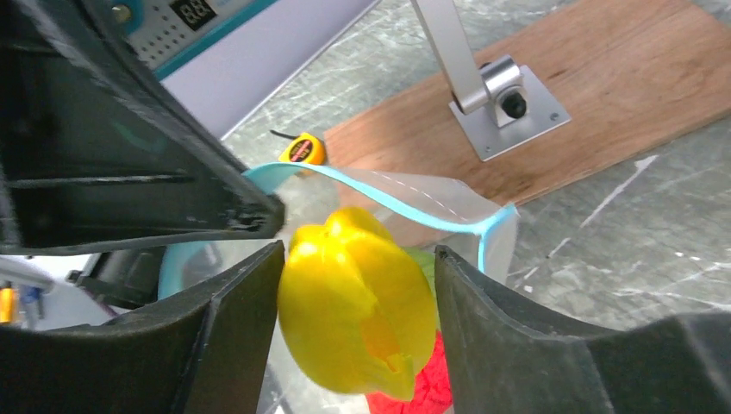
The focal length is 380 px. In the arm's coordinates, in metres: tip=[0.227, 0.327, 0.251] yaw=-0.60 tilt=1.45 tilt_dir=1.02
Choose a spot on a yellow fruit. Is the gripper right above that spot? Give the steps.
Yellow fruit: at (356, 299)
Spot straight below the gripper: (357, 252)
Error right in the image: about 0.008 m
Error up in the image: about -0.025 m
Image right, in the arm's axes = (cos(yaw), sin(yaw)) = (cos(-0.60), sin(-0.60)) = (0.825, -0.565)
Image up, in the arm's axes = (-sin(yaw), cos(yaw)) = (0.565, 0.825)
Move = error right * image right + error up * image up = 0.008 * (0.825, -0.565) + (-0.025) * (0.565, 0.825) = (-0.008, -0.025) m
Goal = tip + move = (0.227, 0.327) + (-0.008, -0.025) = (0.219, 0.302) m
Distance to move = sqrt((-0.008)^2 + (-0.025)^2) = 0.026 m
Lined up (within 0.02 m)? 0.026 >= 0.02, so no
